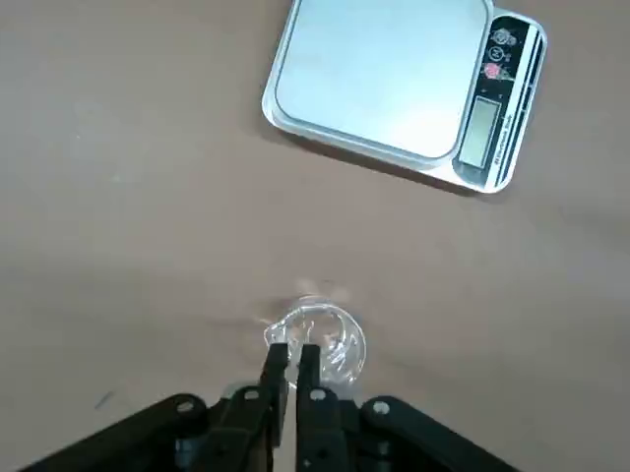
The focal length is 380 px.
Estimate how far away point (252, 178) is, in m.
0.305
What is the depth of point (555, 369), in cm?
31.4
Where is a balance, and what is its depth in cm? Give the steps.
Pixel: (383, 79)
Edge pixels: (283, 33), (530, 110)
Size in the image = √((530 - 283)² + (110 - 33)²) = 259 px
Real size ≈ 20.0 cm
Depth = focal length · real size / size in the image = 380 · 20.0 / 259 = 29.3 cm
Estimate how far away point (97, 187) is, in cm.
29.8
